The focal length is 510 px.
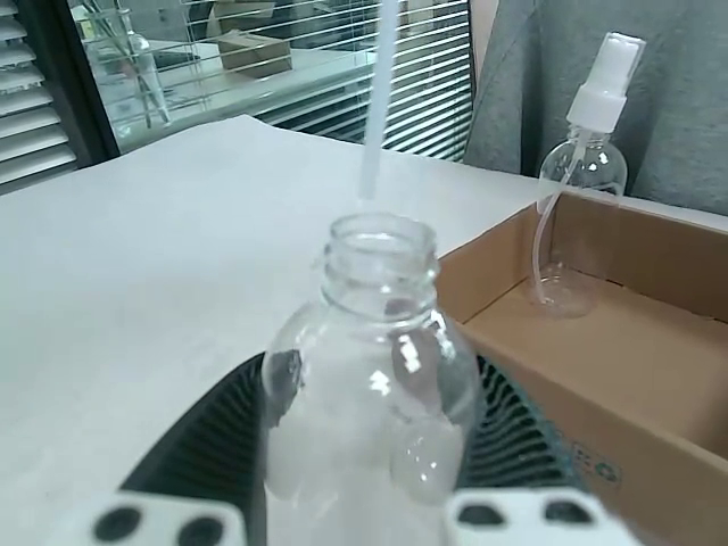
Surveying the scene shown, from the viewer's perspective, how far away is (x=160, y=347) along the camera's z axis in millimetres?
329

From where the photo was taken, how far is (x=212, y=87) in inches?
31.59

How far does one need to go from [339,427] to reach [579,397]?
0.116 meters

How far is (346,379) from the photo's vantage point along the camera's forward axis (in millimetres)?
115

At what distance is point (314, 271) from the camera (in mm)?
390

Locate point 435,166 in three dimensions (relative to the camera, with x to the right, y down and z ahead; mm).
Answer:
(66, -111, 534)

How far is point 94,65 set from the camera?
644 millimetres

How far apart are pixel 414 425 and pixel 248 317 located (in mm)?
253

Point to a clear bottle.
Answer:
(377, 386)

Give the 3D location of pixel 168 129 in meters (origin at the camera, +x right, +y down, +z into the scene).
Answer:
(-0.286, -0.203, 0.726)

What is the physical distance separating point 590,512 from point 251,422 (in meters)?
0.065

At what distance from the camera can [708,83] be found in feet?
1.272

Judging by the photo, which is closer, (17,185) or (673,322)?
(673,322)

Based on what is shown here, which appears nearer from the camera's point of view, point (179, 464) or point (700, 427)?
point (179, 464)

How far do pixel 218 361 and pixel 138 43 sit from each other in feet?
1.881

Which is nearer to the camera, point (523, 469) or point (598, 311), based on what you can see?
point (523, 469)

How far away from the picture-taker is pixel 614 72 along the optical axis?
9.55 inches

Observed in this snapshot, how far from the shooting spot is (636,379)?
10.90 inches
